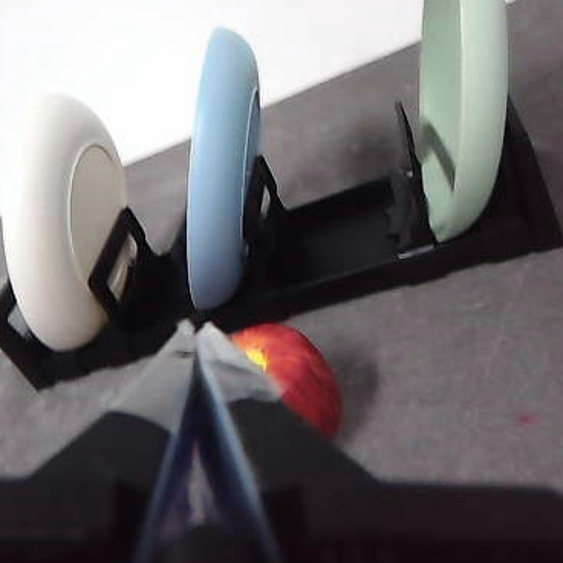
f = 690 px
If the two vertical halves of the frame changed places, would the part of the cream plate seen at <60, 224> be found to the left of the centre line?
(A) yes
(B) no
(B)
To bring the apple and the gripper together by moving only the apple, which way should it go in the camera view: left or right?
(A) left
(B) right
(A)
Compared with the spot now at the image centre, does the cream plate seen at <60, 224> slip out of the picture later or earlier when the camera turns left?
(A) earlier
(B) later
(B)
